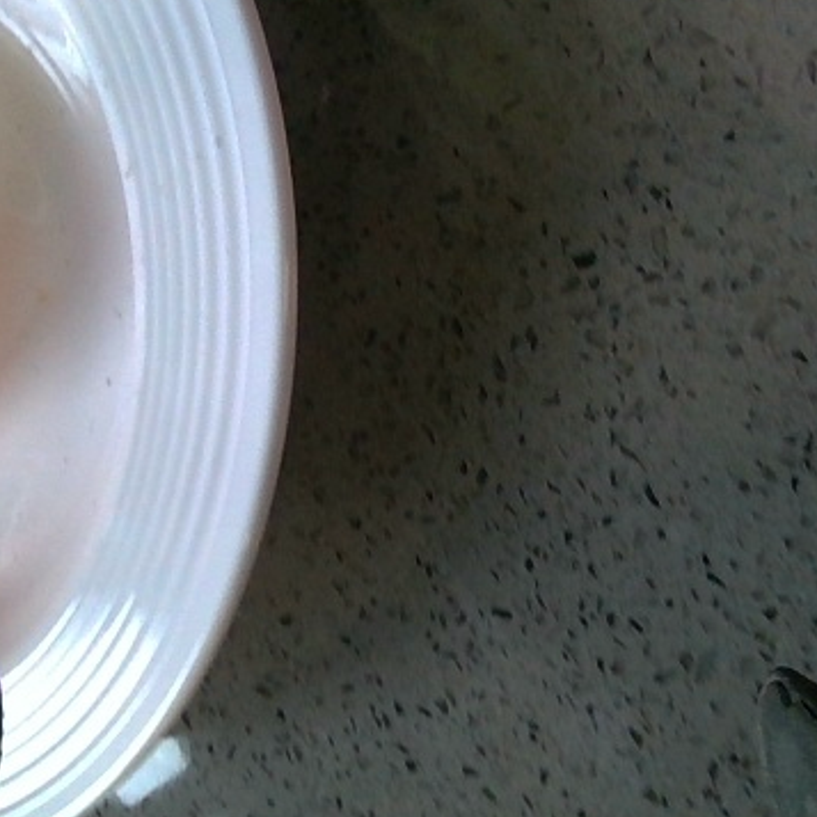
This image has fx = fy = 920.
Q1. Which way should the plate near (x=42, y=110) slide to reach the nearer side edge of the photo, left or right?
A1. Left.

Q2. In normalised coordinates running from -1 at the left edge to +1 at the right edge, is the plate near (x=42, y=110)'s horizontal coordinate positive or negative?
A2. Negative.

